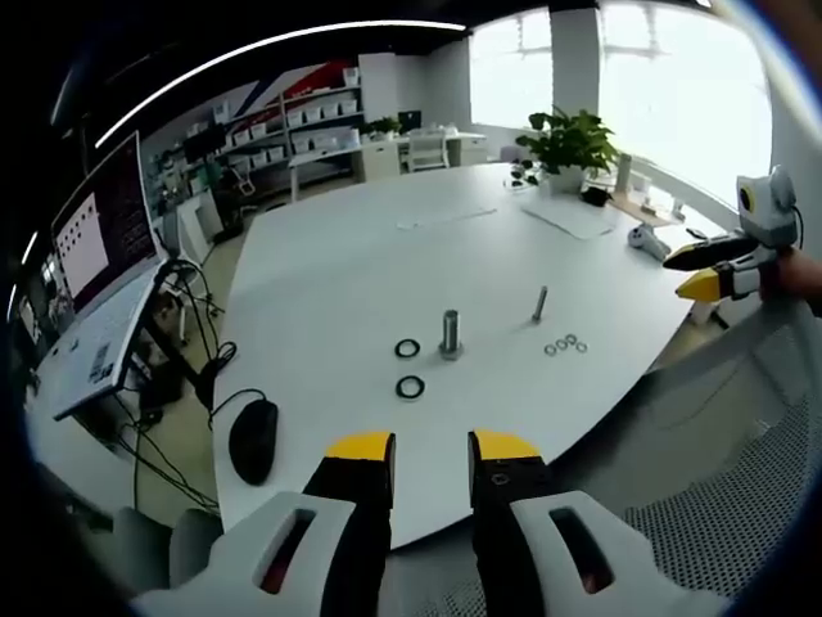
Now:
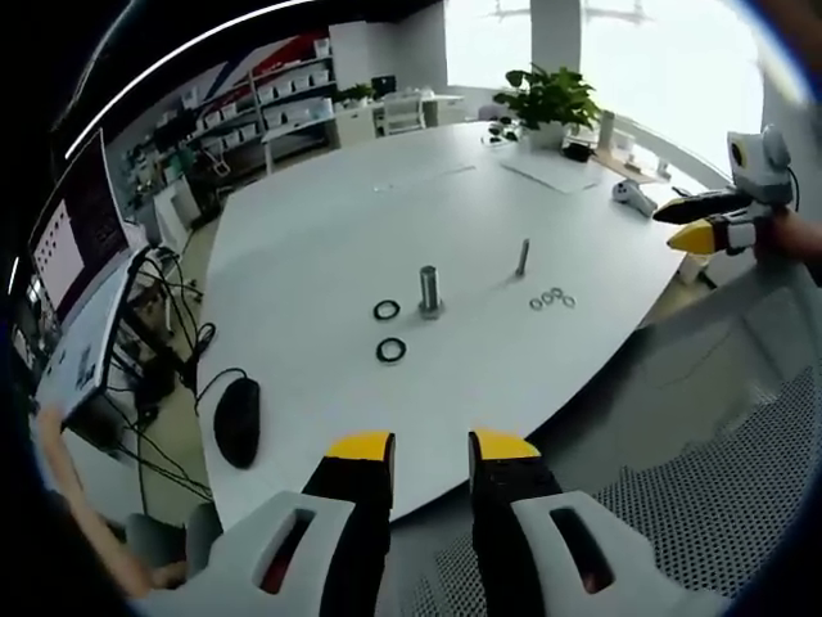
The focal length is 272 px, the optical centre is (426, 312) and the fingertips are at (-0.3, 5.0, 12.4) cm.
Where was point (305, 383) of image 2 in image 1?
[323, 411]
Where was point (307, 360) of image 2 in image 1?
[327, 389]
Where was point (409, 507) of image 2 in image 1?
[414, 535]
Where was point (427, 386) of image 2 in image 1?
[442, 423]
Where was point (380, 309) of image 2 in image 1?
[401, 347]
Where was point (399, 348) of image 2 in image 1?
[418, 386]
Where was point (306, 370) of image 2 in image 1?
[325, 399]
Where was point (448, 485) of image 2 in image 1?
[454, 518]
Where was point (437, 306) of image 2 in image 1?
[456, 348]
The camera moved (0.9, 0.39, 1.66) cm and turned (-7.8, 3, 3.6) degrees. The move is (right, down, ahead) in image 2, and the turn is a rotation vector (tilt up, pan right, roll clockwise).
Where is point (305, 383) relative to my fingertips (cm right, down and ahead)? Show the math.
Same point in image 1: (323, 411)
Lens distortion: too large to triangulate
Estimated depth ≈ 29.2 cm
Right of the camera ≈ -14.4 cm
Down from the camera ≈ 8.5 cm
Offset = (right, down, depth) - fingertips = (-14.4, 8.5, 29.2) - (-0.3, 5.0, 12.4) = (-14.1, 3.5, 16.8) cm
Would the fingertips close on that exact spot? no
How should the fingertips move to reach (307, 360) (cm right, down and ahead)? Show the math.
Same point in image 1: (327, 389)
Lens distortion: too large to triangulate
Estimated depth ≈ 31.3 cm
Right of the camera ≈ -14.9 cm
Down from the camera ≈ 6.0 cm
Offset = (right, down, depth) - fingertips = (-14.9, 6.0, 31.3) - (-0.3, 5.0, 12.4) = (-14.6, 1.0, 18.9) cm
Would the fingertips close on that exact spot? no
